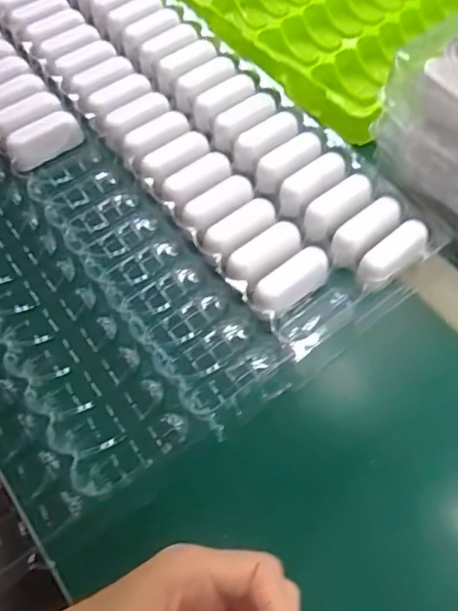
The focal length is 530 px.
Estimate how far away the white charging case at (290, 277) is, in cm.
38.6
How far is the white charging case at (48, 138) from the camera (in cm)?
45.4
